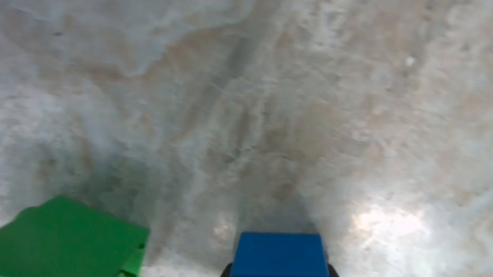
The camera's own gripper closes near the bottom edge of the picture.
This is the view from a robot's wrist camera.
**what correction lines the end effector up with the green brick seen at column 47, row 268? horizontal and vertical**
Move 7.1 cm to the left and 2.3 cm up to align with the green brick seen at column 47, row 268.

**Distance between end-effector fingertips and the blue brick seen at column 279, row 273?**
2.4 cm from the fingertips.

